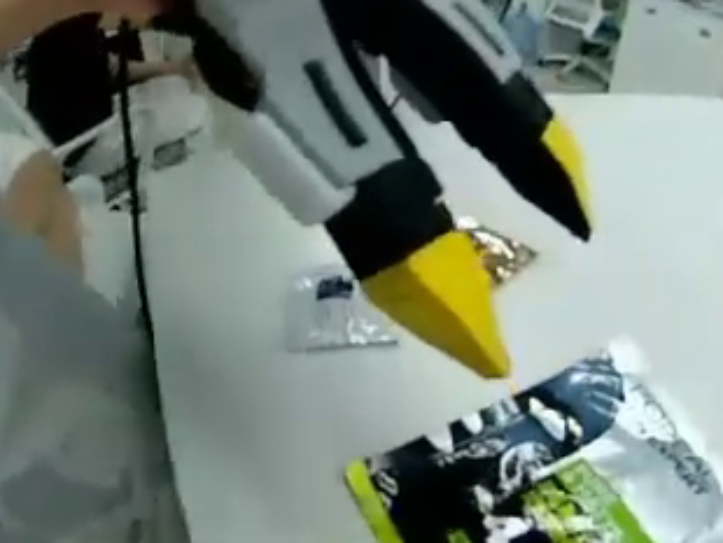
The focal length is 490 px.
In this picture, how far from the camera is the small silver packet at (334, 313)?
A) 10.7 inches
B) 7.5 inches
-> A) 10.7 inches
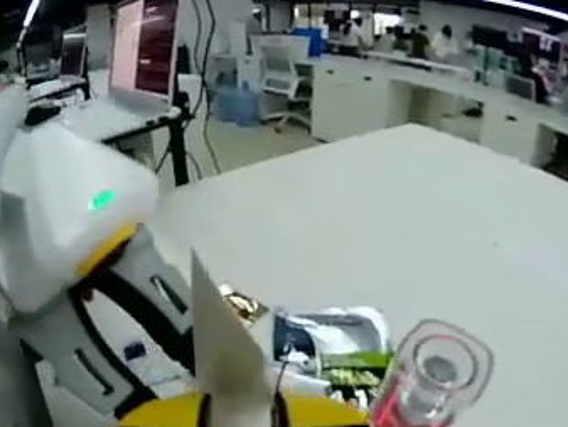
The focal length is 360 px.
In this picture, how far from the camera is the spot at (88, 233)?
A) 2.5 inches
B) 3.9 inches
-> B) 3.9 inches
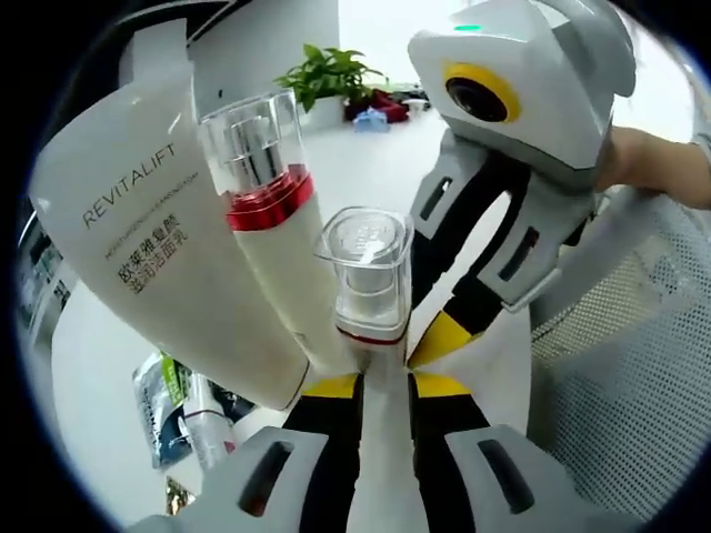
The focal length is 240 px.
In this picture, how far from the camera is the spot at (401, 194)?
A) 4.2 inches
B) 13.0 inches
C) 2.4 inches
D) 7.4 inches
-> B) 13.0 inches
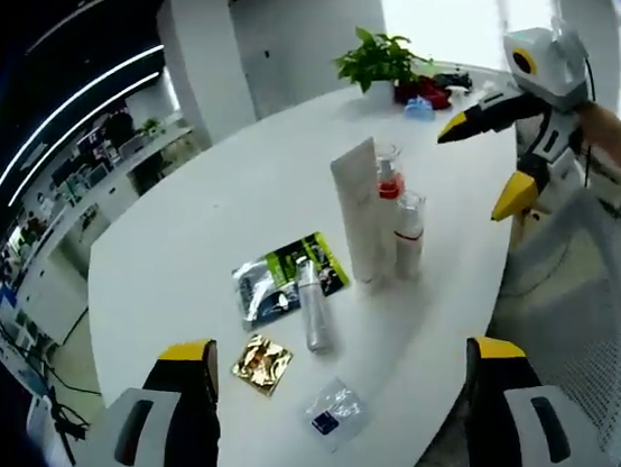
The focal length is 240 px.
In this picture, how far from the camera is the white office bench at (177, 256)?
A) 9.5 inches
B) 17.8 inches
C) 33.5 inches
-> B) 17.8 inches
